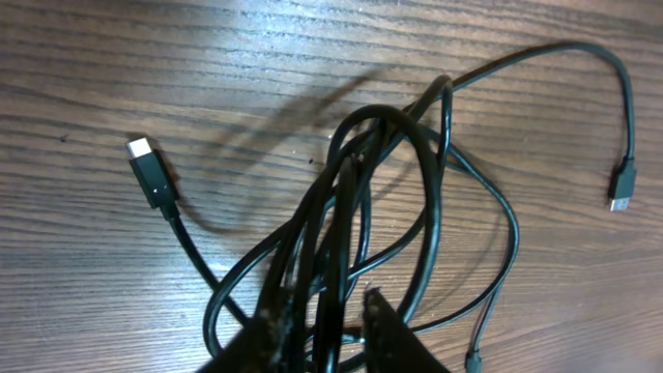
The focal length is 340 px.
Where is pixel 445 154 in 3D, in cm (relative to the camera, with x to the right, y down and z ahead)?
(6.1, -1.8, 18.2)

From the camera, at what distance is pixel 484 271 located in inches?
10.34

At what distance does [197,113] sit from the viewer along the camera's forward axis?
0.472ft

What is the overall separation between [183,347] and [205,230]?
3.14 inches

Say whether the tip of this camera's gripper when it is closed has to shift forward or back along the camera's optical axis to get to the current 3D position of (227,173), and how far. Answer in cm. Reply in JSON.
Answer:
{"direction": "forward", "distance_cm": 6.4}

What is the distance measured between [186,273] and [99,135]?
7.9 centimetres

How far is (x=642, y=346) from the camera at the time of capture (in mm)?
462

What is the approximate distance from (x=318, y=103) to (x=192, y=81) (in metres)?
0.056

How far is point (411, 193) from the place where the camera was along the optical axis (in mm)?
203

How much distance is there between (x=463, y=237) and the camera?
0.779 feet

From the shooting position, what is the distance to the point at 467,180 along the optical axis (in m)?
0.215

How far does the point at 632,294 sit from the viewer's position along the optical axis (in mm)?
380

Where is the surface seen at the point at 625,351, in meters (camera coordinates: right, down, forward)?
(0.393, 0.221, 0.448)

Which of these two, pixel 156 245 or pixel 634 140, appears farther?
pixel 634 140

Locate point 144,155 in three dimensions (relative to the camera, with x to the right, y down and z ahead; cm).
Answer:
(-7.9, -1.3, 14.1)

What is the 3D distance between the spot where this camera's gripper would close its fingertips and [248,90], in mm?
99

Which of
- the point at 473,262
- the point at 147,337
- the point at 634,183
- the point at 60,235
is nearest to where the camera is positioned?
the point at 60,235

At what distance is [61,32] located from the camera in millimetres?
117

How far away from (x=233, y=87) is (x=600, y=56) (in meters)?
0.223

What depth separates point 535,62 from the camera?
194 mm

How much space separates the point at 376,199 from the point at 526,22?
126mm

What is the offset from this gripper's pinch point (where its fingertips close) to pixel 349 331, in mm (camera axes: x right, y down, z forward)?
(13, 67, 141)

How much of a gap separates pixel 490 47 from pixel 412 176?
8.1cm

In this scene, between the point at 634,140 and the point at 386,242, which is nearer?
the point at 386,242

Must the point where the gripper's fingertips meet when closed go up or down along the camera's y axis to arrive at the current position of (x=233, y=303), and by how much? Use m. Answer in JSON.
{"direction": "down", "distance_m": 0.031}

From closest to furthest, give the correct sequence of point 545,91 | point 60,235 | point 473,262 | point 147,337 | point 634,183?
point 60,235
point 147,337
point 545,91
point 473,262
point 634,183

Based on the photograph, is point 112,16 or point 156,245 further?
point 156,245
